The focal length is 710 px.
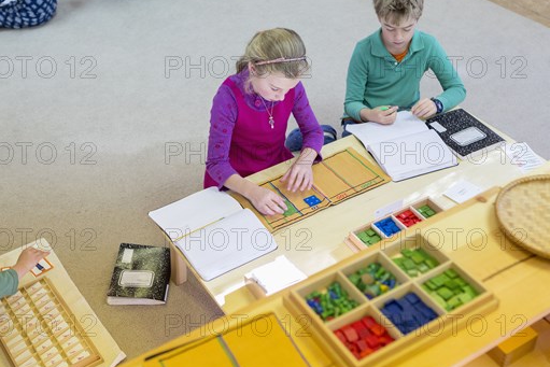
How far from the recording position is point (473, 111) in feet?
12.7

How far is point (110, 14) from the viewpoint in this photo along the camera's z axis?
4862mm

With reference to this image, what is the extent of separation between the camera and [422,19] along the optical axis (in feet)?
15.4

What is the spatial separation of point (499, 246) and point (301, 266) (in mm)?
757

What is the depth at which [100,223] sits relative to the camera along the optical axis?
10.5ft

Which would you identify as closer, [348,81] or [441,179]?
[441,179]

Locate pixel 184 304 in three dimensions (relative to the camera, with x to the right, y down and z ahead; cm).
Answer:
(-36, 48, 282)

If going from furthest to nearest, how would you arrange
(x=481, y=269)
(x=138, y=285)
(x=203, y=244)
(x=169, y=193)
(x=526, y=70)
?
1. (x=526, y=70)
2. (x=169, y=193)
3. (x=138, y=285)
4. (x=203, y=244)
5. (x=481, y=269)

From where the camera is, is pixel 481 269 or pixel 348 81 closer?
pixel 481 269

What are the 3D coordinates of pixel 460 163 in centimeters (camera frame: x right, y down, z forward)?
(67, -7, 257)

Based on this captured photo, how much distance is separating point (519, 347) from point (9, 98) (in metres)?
3.24

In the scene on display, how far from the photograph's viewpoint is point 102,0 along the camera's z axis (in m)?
5.04

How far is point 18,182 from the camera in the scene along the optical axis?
11.3ft

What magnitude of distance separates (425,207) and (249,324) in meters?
1.11

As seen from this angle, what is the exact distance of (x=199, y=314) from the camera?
2.79 m

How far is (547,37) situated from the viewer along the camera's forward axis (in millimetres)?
4519

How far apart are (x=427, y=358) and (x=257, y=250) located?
958 mm

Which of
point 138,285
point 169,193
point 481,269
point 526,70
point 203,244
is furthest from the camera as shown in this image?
point 526,70

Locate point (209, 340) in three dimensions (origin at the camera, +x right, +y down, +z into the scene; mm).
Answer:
(-130, 311, 1397)

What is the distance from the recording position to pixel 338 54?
4.37m

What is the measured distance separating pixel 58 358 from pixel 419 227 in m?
1.24

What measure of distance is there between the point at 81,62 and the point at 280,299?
10.6 ft

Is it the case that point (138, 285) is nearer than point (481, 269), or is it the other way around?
point (481, 269)
